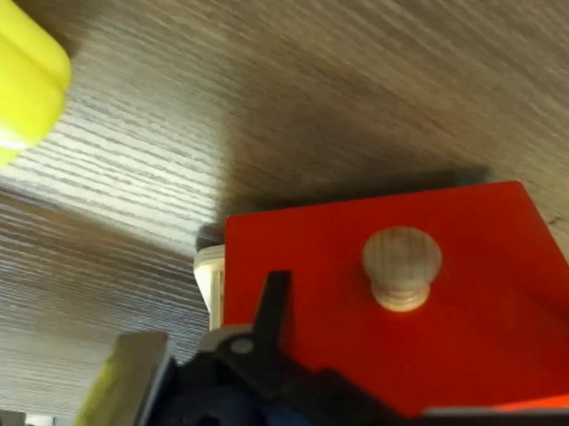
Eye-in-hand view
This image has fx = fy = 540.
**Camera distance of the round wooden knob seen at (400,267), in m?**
Estimated at 0.166 m.

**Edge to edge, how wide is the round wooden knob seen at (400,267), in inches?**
My estimate is 0.9 in.

